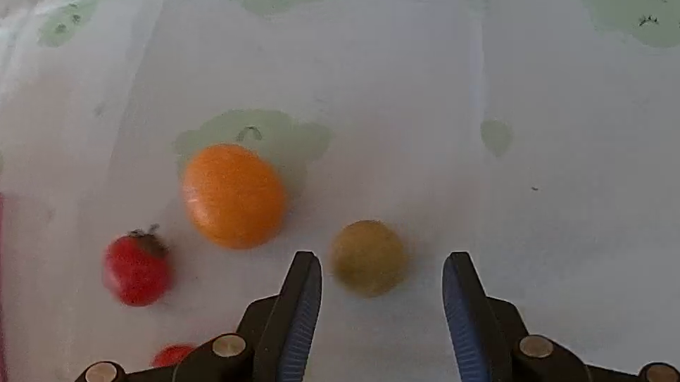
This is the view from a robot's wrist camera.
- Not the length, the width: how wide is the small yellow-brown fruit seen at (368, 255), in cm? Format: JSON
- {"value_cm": 2.3}
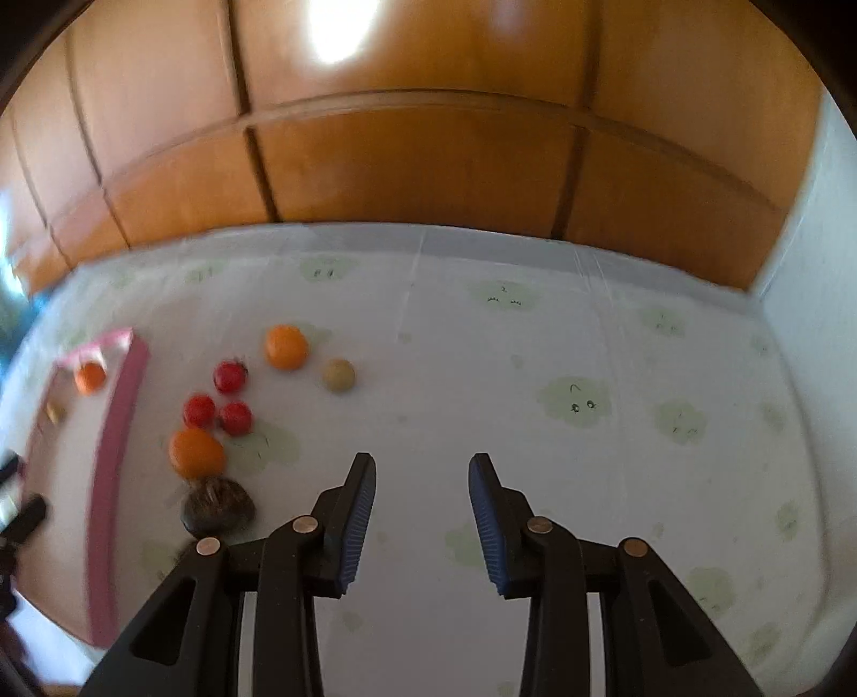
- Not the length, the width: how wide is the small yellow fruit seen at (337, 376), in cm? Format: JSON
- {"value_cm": 2.4}
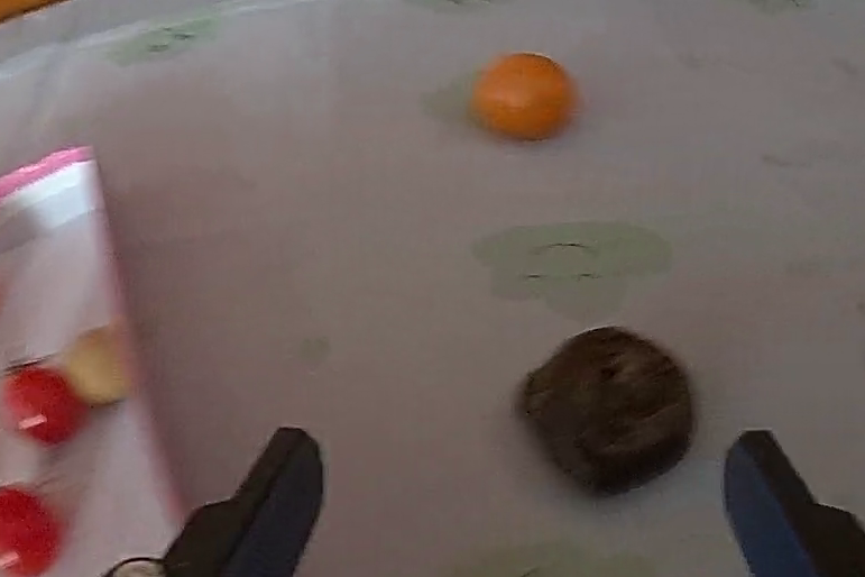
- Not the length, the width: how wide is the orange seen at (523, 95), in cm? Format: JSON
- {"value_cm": 4.1}
